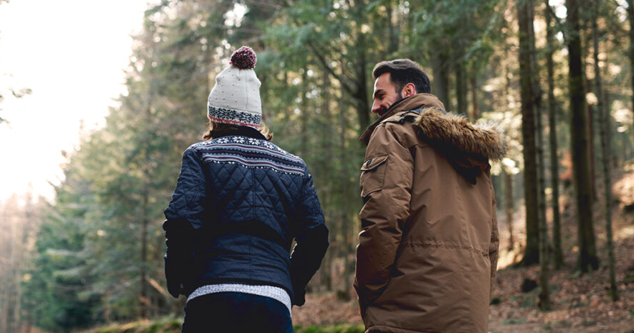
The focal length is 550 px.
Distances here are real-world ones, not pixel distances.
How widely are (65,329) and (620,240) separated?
96.0 feet

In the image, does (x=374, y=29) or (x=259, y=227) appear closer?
(x=259, y=227)

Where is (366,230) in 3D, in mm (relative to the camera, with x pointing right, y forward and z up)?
(237, 2649, -310)

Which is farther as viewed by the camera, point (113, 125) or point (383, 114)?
point (113, 125)

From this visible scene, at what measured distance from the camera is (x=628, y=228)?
51.0 ft

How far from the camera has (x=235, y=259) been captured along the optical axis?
241cm

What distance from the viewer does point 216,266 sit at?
240 cm

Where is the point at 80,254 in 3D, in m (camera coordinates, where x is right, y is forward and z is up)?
(-10.96, 25.04, -4.07)

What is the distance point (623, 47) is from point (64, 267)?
3003 centimetres

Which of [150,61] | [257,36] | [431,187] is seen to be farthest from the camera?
[150,61]

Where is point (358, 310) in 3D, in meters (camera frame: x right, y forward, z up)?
(0.92, 12.28, -3.22)

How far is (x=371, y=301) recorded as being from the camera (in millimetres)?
2689

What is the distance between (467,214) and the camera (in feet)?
9.18

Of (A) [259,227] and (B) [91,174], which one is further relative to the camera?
(B) [91,174]

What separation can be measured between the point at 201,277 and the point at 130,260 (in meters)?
20.9

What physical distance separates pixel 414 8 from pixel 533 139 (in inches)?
170

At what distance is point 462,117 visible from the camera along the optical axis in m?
2.98

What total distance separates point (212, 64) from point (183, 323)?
14.7 meters

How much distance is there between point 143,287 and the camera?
2124 cm

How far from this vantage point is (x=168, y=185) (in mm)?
19638

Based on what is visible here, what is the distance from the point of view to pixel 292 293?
263cm

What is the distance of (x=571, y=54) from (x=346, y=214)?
21.1ft

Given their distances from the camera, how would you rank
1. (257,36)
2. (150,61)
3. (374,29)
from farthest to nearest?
(150,61) > (257,36) > (374,29)
